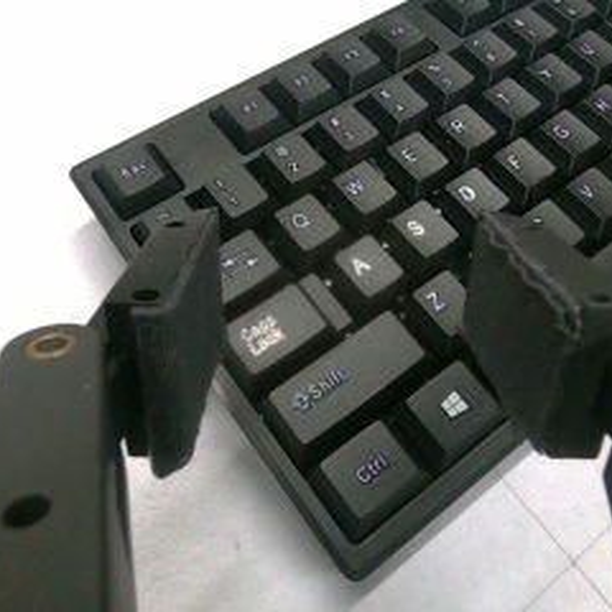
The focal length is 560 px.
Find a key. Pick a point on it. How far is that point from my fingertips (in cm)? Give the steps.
Where the fingertips would meet: pixel (333, 281), depth ≈ 10.8 cm
Key: pixel (332, 396), depth ≈ 12.3 cm
Forward = object depth − fingertip depth = 12.3 − 10.8 = 1.5 cm
Right of the fingertips ≈ 0.1 cm
Down from the fingertips ≈ 2.5 cm
Total distance = √(forward² + right² + down²) = √(1.5² + 0.1² + 2.5²) = 2.9 cm
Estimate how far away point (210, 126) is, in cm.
15.9
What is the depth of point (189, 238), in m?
0.097
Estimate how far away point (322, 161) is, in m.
0.150
